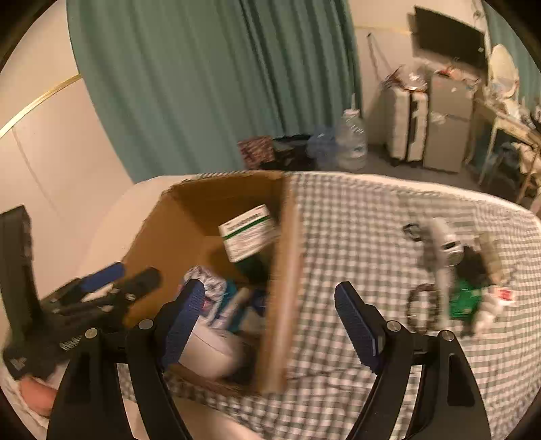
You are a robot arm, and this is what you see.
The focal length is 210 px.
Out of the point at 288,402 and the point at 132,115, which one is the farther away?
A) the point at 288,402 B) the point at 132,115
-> B
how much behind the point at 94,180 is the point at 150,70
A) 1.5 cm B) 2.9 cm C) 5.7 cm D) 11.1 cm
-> D
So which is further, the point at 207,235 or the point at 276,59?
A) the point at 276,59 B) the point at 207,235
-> A
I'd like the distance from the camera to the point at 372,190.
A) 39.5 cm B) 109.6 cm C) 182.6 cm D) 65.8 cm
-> A
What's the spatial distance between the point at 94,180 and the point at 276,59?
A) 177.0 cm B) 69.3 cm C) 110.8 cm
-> A
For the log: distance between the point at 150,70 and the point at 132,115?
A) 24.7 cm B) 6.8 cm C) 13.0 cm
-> A
